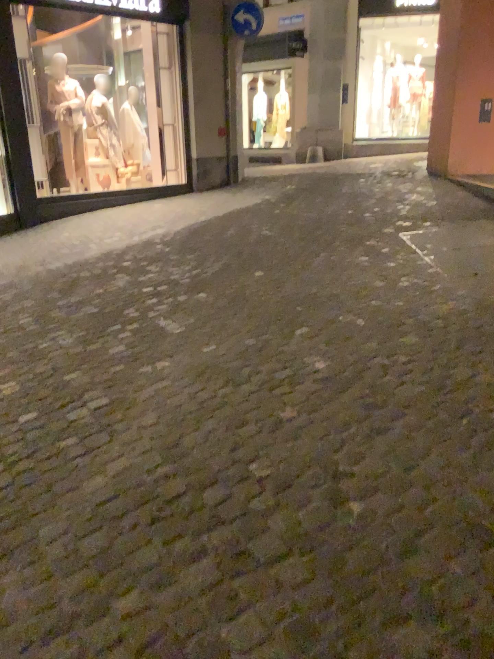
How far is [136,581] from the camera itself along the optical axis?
1589mm

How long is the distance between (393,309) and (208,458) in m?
1.77

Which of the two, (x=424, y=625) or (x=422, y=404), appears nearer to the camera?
(x=424, y=625)

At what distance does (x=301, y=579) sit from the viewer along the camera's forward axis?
1536mm

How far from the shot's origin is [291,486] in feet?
6.28

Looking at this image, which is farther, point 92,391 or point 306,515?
point 92,391

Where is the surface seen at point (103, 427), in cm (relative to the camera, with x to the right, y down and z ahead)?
(-64, 47, 245)

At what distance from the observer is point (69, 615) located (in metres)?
1.51

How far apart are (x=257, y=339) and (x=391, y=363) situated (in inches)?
31.5

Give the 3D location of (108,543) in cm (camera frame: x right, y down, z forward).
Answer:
(-44, 71, 175)

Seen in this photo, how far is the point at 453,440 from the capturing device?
2049mm

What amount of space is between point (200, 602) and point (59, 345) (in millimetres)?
2344

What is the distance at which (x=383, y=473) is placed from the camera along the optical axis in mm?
1914

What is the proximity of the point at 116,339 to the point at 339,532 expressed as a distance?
215 cm

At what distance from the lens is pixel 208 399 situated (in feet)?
8.46

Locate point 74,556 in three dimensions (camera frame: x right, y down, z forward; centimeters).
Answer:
(-54, 74, 172)

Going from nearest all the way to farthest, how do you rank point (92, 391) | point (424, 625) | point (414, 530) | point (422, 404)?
point (424, 625)
point (414, 530)
point (422, 404)
point (92, 391)

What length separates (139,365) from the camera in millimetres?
3035

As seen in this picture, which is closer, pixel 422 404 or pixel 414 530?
pixel 414 530

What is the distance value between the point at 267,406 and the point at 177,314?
1.48m

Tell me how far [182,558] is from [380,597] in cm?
59

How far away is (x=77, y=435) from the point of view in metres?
2.41

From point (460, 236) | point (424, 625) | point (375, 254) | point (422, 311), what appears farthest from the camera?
point (460, 236)
